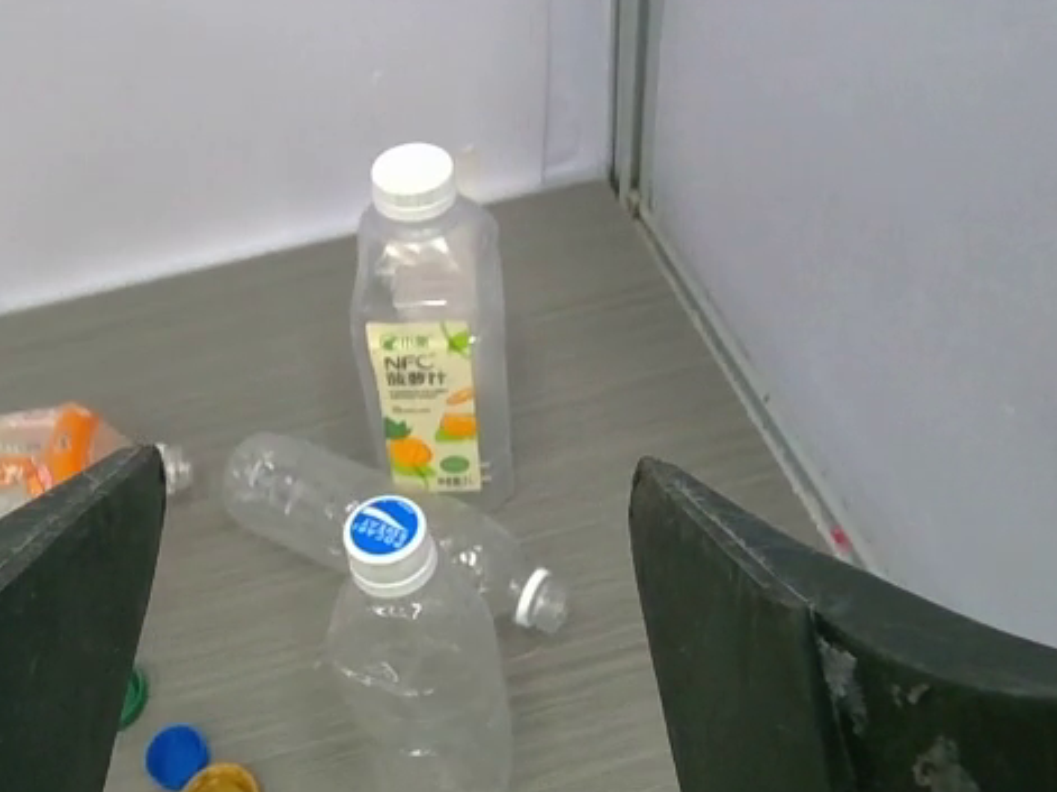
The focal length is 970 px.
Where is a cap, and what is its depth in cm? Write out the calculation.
Location: (414, 171)
Endpoints: (374, 185), (454, 178)
Apparent size = sqrt((454 - 374)^2 + (185 - 178)^2) = 80 px
True size: about 3.7 cm
Depth = focal length * true size / apparent size = 970 * 3.7 / 80 = 44.9 cm
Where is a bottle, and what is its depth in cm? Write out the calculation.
Location: (414, 656)
Endpoints: (342, 695), (495, 635)
Apparent size = sqrt((495 - 342)^2 + (695 - 635)^2) = 164 px
True size: about 6.3 cm
Depth = focal length * true size / apparent size = 970 * 6.3 / 164 = 37.3 cm
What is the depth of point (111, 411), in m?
0.69
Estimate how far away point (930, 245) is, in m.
0.45
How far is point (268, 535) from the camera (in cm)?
56.1
